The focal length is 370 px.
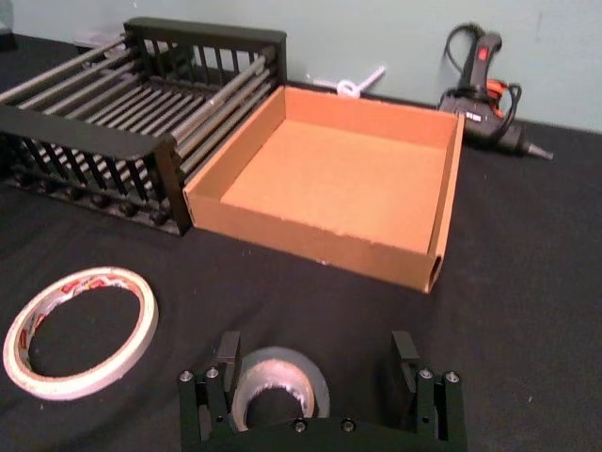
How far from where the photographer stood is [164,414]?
21.1 cm

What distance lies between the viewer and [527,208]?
326 millimetres

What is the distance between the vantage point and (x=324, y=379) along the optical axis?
22.2cm

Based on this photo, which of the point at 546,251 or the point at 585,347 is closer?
the point at 585,347

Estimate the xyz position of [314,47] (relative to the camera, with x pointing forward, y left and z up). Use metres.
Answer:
(0.486, -0.015, 0.242)

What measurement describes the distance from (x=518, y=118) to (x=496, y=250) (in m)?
0.234

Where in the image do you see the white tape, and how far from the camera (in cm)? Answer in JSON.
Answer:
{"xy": [80, 330], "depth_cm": 25.1}

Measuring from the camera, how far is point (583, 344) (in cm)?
23.5

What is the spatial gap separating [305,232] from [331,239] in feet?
0.066

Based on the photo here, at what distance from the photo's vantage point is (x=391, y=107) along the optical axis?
38.8 centimetres

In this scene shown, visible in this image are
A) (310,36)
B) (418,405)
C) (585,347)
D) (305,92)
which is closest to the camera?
(418,405)

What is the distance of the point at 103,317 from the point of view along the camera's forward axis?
0.843 feet

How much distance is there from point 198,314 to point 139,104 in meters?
0.321

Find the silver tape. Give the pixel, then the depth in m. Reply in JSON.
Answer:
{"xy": [279, 381], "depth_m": 0.221}

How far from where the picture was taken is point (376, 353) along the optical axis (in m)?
0.234

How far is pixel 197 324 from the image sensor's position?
0.828 ft

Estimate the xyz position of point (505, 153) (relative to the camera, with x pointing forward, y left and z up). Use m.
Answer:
(0.385, -0.212, 0.082)

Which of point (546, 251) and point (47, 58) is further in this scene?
point (47, 58)

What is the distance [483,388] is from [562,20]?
0.366 m
